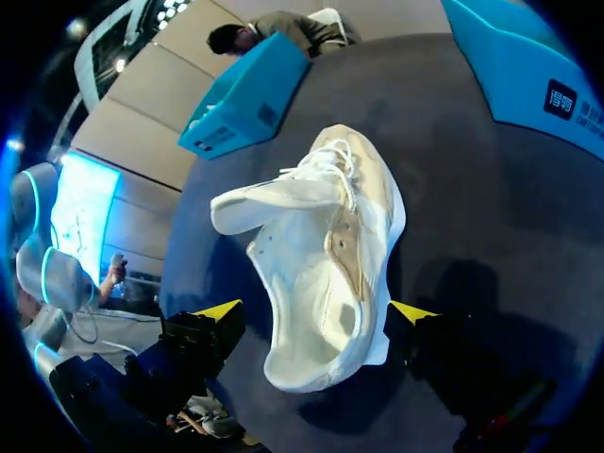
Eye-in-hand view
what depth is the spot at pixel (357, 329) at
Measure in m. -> Estimated at 0.122 m.
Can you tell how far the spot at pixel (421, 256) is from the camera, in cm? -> The spot at pixel (421, 256) sits about 18.7 cm away.
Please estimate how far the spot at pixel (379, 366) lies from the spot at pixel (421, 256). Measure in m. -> It's about 0.131 m.
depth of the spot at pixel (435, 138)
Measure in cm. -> I'd estimate 19.9 cm.
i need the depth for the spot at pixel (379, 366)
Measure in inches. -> Roughly 7.0 in.
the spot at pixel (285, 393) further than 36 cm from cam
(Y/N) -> N
